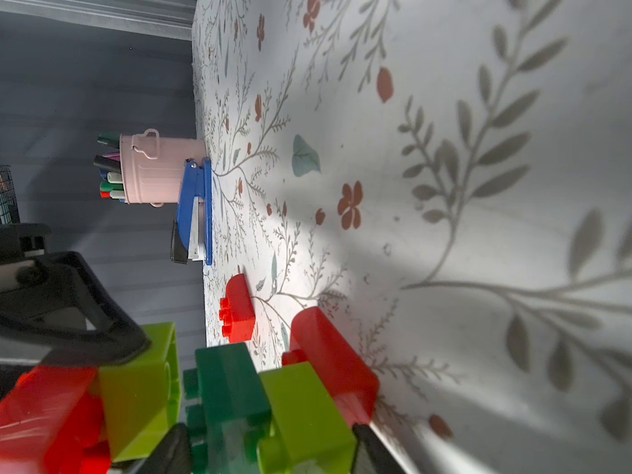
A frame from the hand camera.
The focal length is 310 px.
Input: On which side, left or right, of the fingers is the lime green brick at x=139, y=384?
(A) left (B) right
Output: (A) left
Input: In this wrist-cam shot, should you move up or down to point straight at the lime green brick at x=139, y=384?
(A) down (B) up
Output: (B) up
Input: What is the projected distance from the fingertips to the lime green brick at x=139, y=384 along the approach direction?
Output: 0.6 cm
